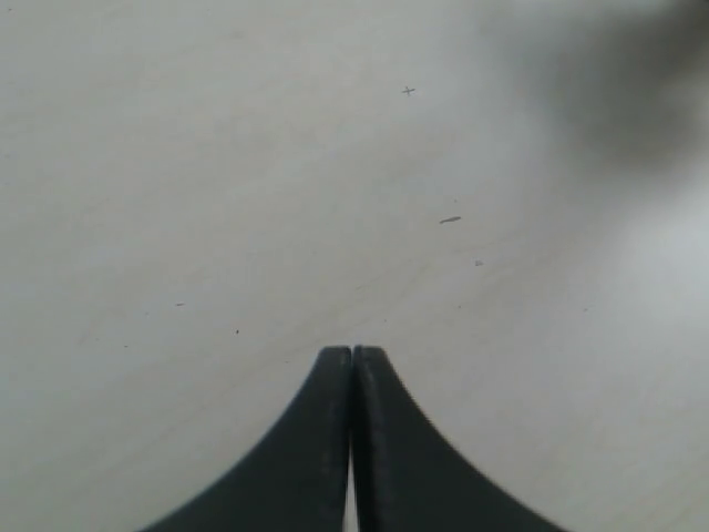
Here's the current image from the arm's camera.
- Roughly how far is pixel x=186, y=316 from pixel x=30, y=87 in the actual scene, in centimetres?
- 20.2 centimetres
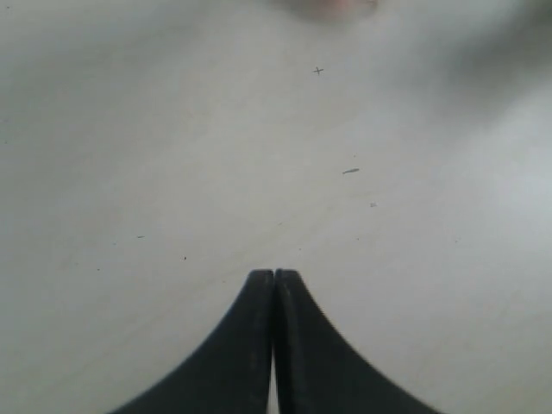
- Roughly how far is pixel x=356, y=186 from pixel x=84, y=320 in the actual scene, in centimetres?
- 20.8 centimetres
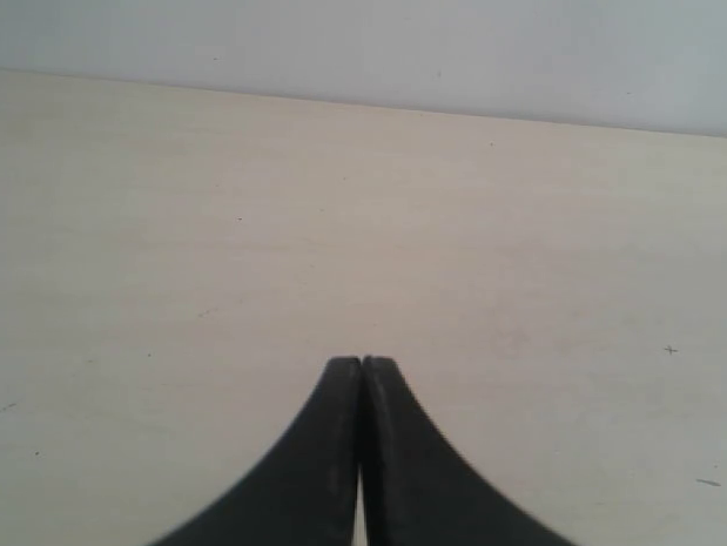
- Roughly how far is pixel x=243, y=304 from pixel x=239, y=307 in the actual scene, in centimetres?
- 0.4 centimetres
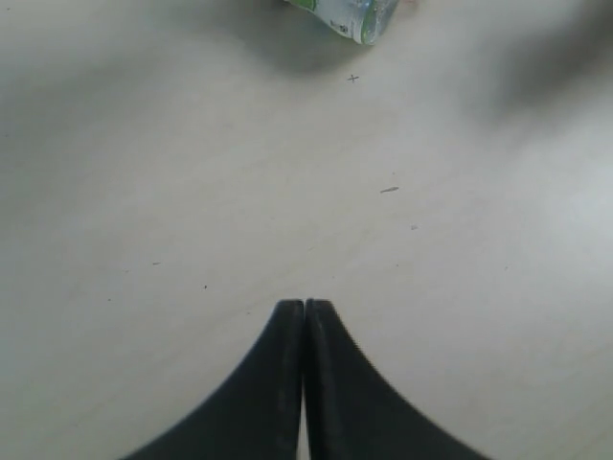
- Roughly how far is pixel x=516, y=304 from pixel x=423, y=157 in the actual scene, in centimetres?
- 11.8 centimetres
